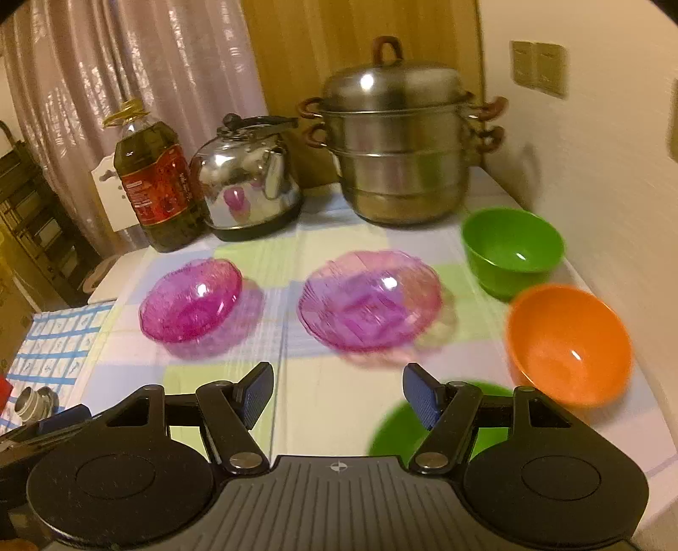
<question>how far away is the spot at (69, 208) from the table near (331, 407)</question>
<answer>~244.0 centimetres</answer>
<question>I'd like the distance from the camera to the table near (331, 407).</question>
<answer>~34.0 centimetres</answer>
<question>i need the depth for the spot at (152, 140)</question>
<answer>~51.8 centimetres</answer>
